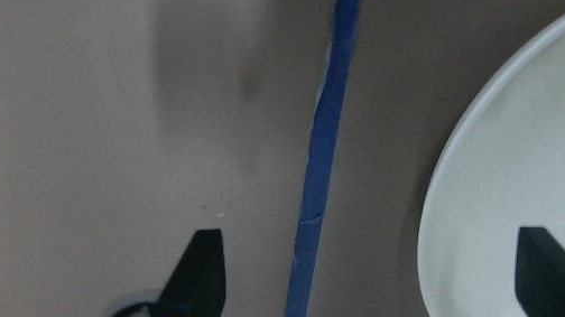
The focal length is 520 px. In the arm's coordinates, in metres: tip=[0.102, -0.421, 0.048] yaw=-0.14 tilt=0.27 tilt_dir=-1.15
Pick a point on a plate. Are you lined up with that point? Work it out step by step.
Plate: pixel (548, 148)
Going straight down, the gripper lands at: (343, 158)
Offset right in the image ≈ 0.085 m
Offset up in the image ≈ -0.003 m
Image right, in the arm's axes = (cos(yaw), sin(yaw)) = (cos(-0.14), sin(-0.14)) = (0.990, -0.140)
Image up, in the arm's axes = (-sin(yaw), cos(yaw)) = (0.140, 0.990)
Move = offset right × image right + offset up × image up = 0.085 × (0.990, -0.140) + (-0.003) × (0.140, 0.990) = (0.084, -0.015) m
Target = tip + move = (0.102, -0.421) + (0.084, -0.015) = (0.186, -0.436) m
Distance to move = √(0.084² + (-0.015)²) = 0.085 m
Lined up (within 0.02 m)? 0.085 ≥ 0.02, so no
